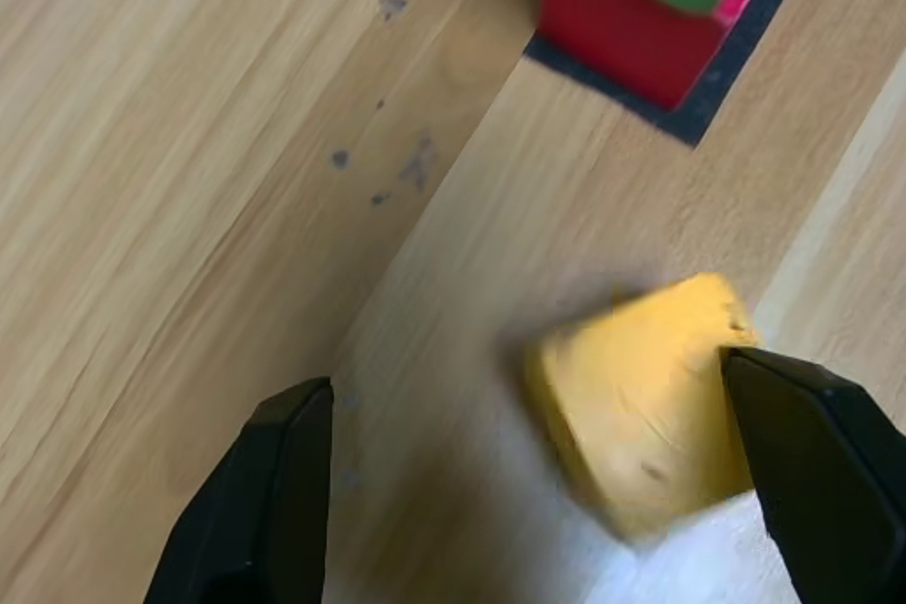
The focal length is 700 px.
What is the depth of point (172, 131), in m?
0.181
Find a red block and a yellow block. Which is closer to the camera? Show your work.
Red block: pixel (641, 43), depth ≈ 15.7 cm
Yellow block: pixel (626, 384), depth ≈ 13.0 cm
Comparison: 13.0 < 15.7
Closer: yellow block
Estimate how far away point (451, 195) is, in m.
0.175
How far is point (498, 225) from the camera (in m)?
0.174
